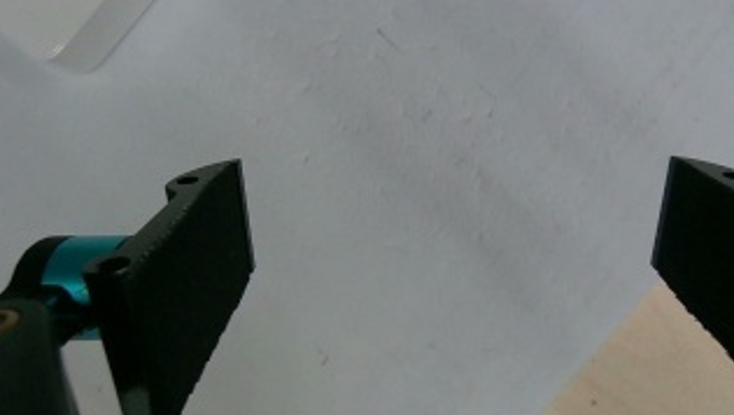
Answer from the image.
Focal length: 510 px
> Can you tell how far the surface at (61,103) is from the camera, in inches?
9.4 in
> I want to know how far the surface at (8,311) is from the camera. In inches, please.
2.6 in
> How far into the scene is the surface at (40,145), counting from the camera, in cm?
24.2 cm
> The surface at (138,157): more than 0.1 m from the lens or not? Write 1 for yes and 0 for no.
1
